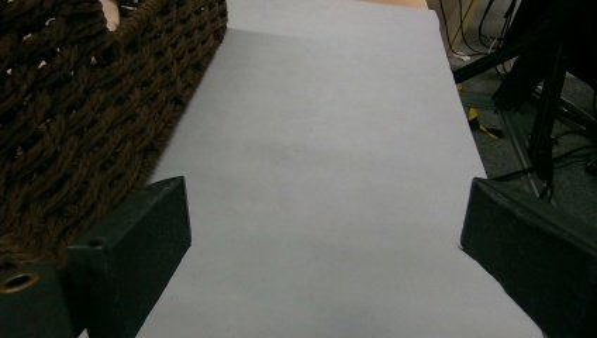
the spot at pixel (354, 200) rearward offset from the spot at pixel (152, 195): 10.9cm
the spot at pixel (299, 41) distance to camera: 30.4cm
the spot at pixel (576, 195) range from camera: 100.7cm
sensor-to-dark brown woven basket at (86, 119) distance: 13.3cm
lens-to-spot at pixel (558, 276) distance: 6.3cm
